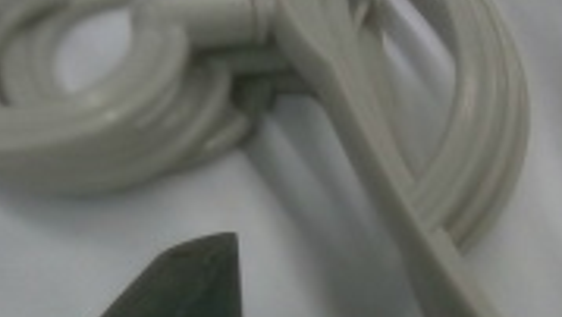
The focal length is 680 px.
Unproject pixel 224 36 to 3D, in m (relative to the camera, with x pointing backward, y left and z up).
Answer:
(-0.163, 0.012, 0.027)

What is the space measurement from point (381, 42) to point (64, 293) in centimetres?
10.6

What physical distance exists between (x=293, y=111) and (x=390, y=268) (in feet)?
0.16

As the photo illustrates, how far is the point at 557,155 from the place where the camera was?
0.638 feet

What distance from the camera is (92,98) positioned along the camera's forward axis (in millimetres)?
143

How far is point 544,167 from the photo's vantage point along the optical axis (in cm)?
19.1

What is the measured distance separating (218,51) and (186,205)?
0.04 meters

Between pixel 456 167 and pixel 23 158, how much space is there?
9.2cm

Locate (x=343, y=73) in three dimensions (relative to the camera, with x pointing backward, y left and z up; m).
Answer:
(-0.152, -0.014, 0.018)

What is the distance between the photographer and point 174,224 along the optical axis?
164mm

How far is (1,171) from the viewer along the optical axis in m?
0.16

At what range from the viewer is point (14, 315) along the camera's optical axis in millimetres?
148

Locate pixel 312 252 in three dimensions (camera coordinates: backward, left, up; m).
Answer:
(-0.165, -0.008, -0.023)

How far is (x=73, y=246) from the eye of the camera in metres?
0.16

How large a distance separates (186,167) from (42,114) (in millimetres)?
37

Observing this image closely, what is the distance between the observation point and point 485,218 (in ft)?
0.53

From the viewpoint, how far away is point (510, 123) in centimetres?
17.3
